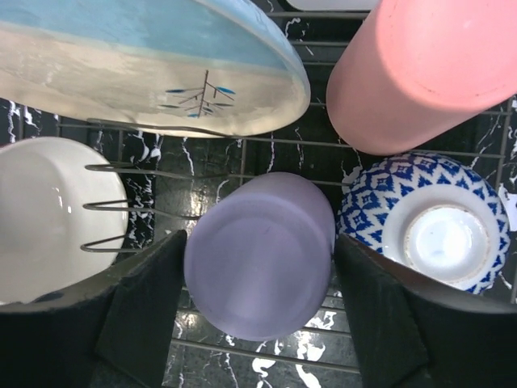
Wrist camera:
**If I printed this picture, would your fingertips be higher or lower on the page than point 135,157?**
Lower

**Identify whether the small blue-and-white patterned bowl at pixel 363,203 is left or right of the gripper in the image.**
Right

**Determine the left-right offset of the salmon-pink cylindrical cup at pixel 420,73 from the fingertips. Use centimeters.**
Right 5.9 cm

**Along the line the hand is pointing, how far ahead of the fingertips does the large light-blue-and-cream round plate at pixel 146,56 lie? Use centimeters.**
5.9 cm

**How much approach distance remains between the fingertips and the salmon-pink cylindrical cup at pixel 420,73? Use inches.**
1.0 in

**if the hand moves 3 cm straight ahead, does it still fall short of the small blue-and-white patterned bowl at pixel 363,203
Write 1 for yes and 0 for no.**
1

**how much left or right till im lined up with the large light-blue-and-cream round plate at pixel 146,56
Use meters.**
Left 0.050 m

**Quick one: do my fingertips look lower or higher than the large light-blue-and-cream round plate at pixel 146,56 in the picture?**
Lower

